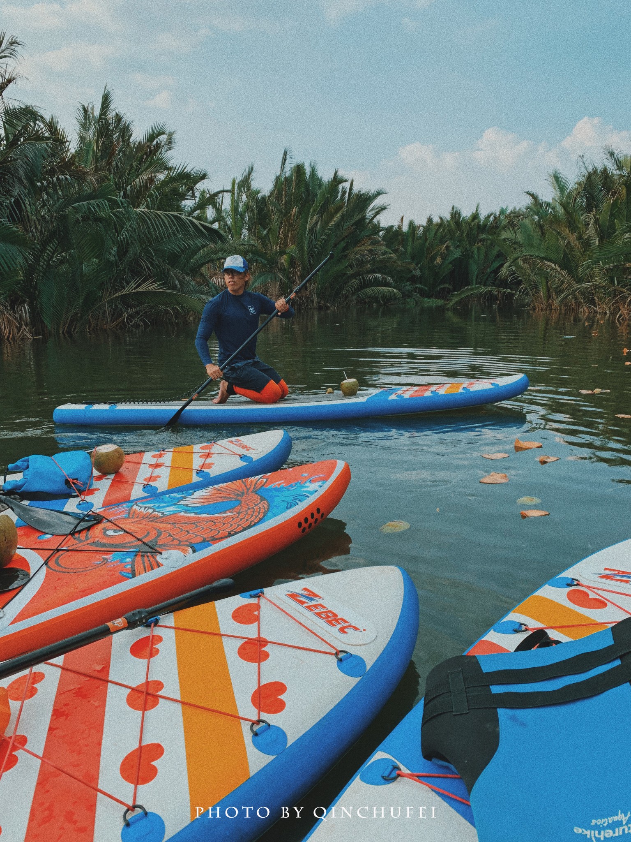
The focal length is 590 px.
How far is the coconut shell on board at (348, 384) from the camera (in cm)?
675.0
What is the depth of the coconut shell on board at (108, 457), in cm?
412.1
